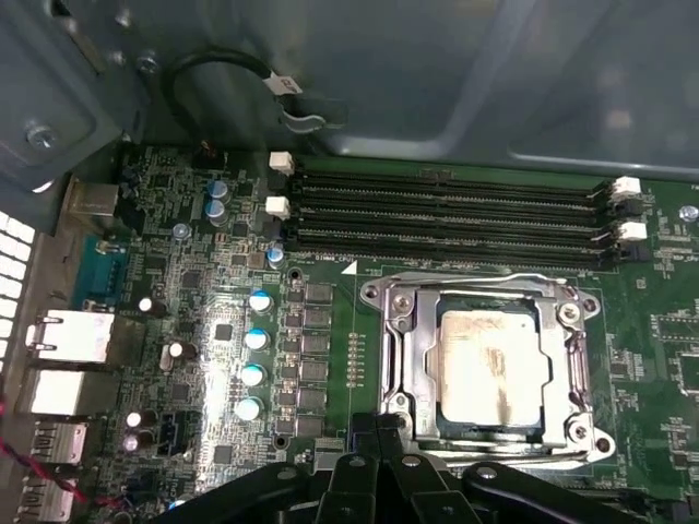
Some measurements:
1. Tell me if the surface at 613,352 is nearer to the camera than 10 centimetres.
no
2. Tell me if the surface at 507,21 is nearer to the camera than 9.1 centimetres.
no
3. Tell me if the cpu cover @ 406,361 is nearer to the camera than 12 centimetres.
no
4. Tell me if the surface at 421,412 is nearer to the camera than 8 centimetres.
no
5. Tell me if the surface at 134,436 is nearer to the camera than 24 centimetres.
yes
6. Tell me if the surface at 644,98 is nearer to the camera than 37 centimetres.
yes
